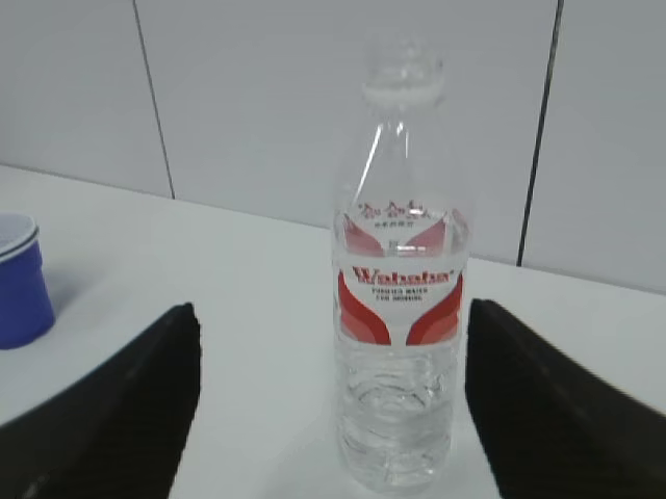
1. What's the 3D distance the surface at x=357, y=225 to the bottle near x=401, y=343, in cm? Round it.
6
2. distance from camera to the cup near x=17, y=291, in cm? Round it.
38
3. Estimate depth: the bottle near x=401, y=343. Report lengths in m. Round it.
0.22
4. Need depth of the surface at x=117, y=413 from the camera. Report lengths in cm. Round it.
8
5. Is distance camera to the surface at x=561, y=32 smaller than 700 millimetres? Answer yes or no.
Yes.
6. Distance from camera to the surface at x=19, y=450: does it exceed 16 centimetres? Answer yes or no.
No.
